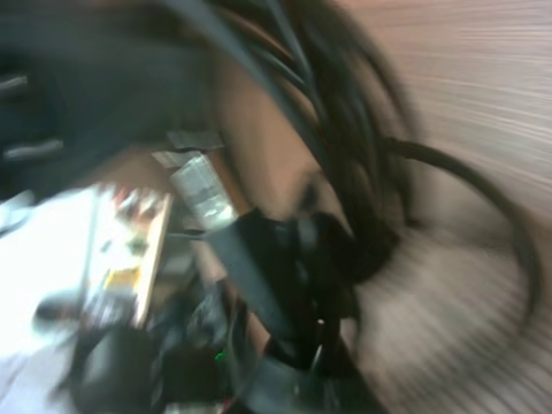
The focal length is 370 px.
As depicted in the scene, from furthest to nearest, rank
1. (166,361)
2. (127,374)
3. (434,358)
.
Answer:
(166,361), (127,374), (434,358)

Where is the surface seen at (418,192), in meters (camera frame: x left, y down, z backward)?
(-0.085, -0.009, -0.215)

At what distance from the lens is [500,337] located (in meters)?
0.157

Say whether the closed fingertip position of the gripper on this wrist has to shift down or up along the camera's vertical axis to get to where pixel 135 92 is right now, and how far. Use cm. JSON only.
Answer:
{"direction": "up", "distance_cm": 6.6}

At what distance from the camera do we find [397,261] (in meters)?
0.224

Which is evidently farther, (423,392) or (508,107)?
(423,392)

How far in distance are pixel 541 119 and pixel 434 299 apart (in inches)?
4.04

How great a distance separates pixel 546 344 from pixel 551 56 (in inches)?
4.84

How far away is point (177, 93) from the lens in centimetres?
10.3

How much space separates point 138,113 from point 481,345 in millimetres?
172

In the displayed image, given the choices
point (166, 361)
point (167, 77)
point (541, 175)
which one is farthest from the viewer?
point (166, 361)

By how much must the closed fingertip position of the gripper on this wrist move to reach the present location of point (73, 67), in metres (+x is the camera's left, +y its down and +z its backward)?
(0.062, -0.072, -0.009)

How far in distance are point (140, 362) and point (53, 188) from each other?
0.923ft

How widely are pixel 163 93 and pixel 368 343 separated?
201 mm

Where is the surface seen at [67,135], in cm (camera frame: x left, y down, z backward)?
(6.0, -2.1, -11.3)

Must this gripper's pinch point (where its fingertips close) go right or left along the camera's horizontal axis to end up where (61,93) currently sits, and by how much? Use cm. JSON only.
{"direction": "left", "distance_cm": 6.7}

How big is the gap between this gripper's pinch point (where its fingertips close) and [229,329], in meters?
0.364

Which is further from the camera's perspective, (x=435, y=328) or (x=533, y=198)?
(x=435, y=328)

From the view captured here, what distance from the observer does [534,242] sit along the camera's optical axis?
0.490 feet

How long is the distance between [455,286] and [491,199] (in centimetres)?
4.7

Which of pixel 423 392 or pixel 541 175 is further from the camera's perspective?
pixel 423 392

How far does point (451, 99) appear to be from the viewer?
20.1 centimetres

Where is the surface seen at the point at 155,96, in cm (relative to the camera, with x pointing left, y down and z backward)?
(3.2, -3.0, -10.5)

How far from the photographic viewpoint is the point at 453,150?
0.195 m

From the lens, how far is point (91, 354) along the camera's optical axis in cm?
34.2

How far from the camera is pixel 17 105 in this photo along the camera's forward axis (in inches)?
4.31

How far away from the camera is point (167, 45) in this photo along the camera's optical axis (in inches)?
3.90
